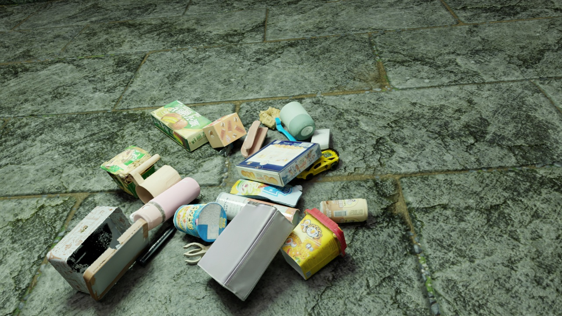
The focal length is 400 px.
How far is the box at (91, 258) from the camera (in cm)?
93.6
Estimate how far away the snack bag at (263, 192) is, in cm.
111.0
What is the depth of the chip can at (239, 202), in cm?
103.6
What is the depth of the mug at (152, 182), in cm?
114.0
